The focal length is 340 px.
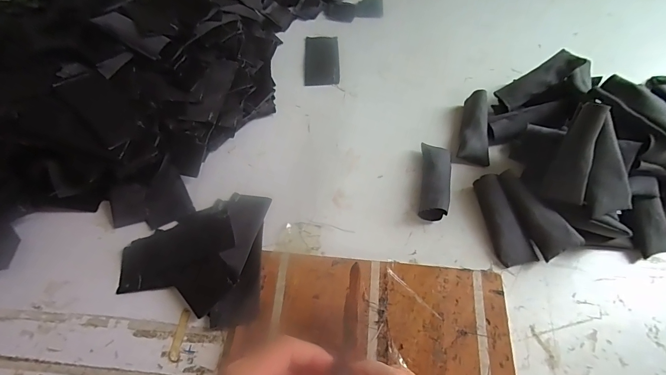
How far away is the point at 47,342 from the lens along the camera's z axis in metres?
0.357

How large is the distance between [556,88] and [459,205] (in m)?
0.212

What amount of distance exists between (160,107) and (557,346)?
0.532 metres

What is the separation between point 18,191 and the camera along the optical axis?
409 millimetres

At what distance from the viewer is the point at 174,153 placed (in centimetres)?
43.2

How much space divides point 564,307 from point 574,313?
11 mm

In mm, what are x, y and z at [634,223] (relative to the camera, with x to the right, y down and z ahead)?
(337, 40, 377)

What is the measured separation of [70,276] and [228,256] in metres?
0.186

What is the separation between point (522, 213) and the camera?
386 mm

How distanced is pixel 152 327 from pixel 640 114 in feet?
1.871

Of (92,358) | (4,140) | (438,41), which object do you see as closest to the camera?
(92,358)

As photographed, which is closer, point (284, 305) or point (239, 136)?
point (284, 305)

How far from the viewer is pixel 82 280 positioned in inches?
15.21

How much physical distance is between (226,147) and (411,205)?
0.265 metres

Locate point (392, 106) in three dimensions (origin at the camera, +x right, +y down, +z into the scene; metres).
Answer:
(0.089, -0.122, 0.505)

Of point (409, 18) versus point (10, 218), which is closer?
point (10, 218)

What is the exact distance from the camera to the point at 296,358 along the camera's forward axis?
0.726ft

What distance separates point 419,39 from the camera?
0.585 metres

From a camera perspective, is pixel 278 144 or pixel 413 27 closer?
pixel 278 144

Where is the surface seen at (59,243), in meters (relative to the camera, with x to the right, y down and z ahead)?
(-0.328, 0.067, 0.404)

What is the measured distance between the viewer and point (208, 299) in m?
0.357

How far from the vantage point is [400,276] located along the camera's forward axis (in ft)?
1.196

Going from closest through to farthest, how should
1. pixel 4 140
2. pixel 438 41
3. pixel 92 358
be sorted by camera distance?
pixel 92 358
pixel 4 140
pixel 438 41
